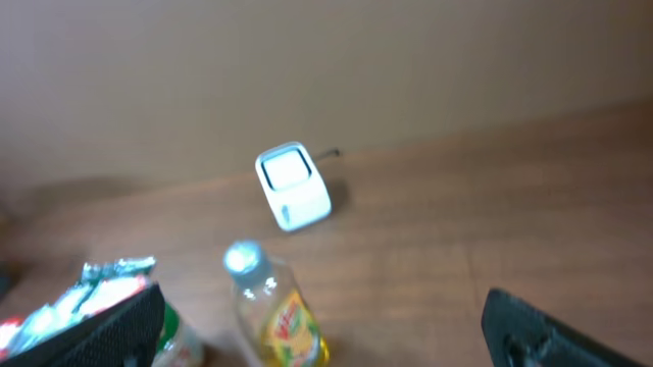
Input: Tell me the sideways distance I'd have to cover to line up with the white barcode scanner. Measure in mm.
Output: Looks like 50 millimeters left.
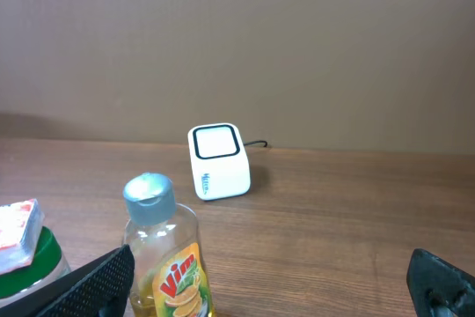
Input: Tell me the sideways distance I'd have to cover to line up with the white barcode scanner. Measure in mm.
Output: Looks like 89 millimeters left.
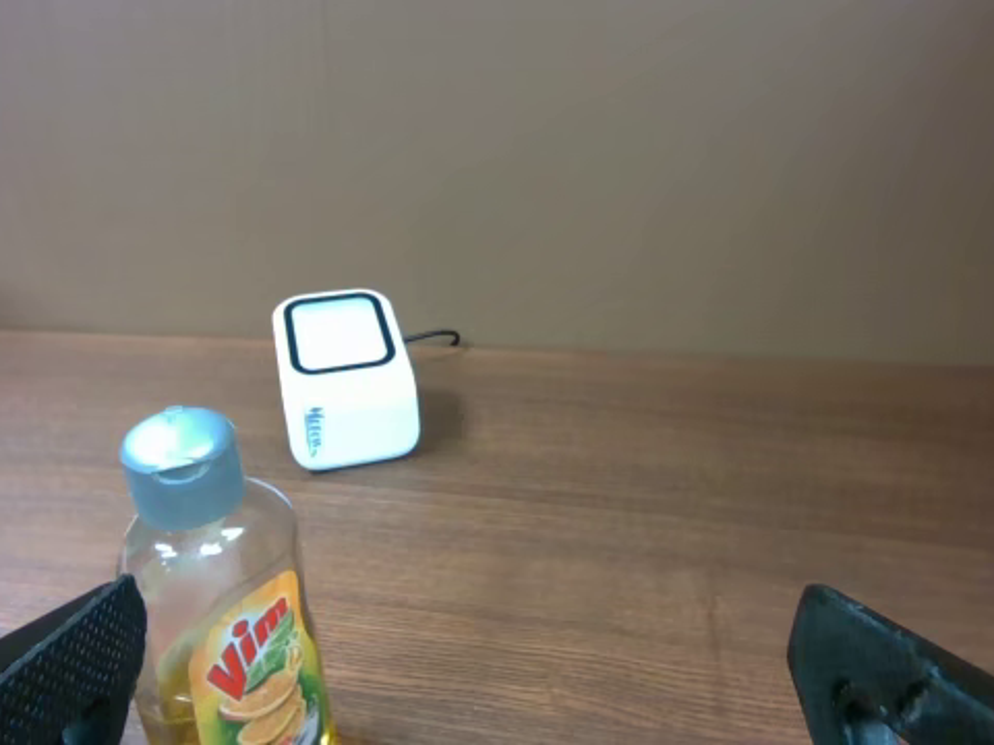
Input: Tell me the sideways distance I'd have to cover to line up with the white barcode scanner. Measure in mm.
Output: Looks like 88 millimeters left.
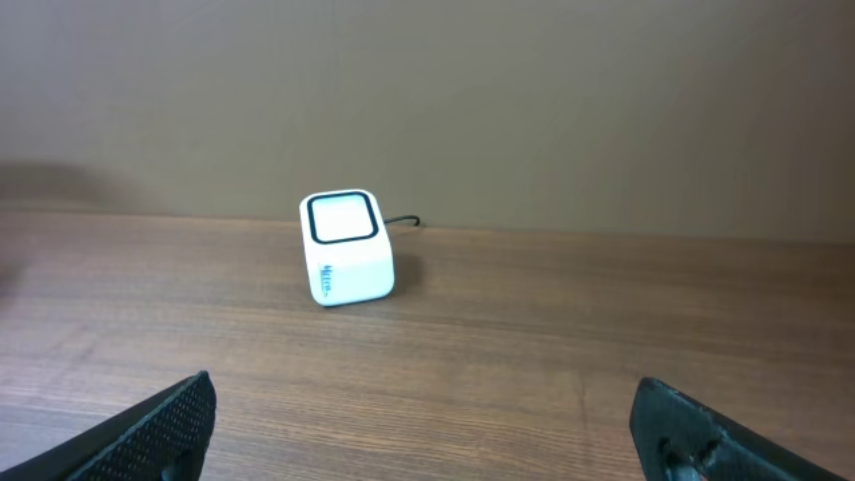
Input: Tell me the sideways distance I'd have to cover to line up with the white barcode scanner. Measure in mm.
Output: Looks like 85 millimeters left.
